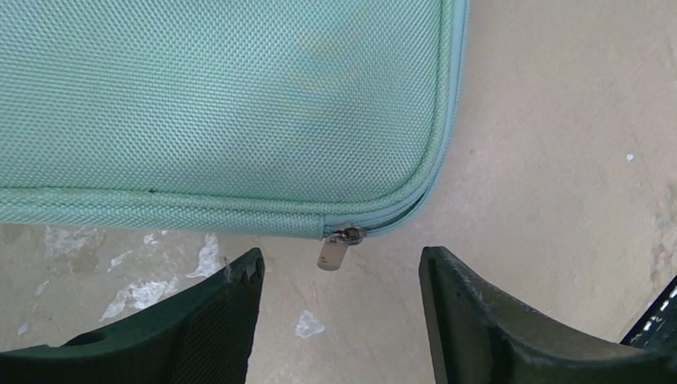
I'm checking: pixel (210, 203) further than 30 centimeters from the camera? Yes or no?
No.
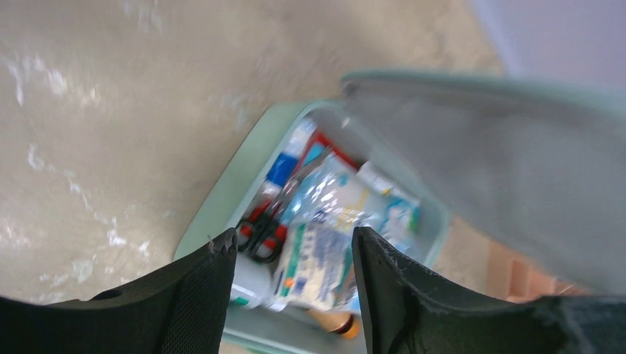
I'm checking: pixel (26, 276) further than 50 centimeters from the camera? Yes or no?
No.
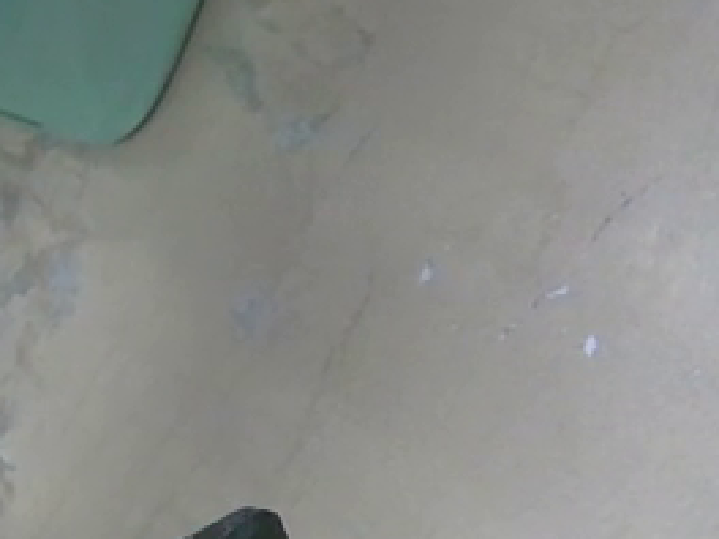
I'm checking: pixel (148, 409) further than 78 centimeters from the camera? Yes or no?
No.
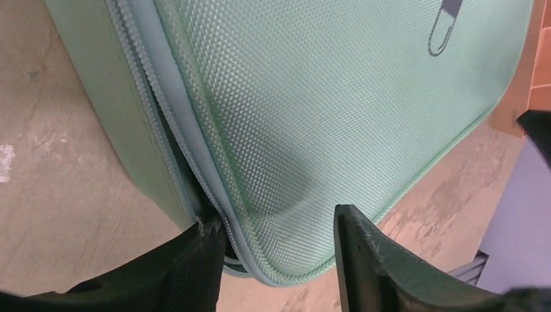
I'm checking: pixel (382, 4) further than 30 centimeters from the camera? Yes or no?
No.
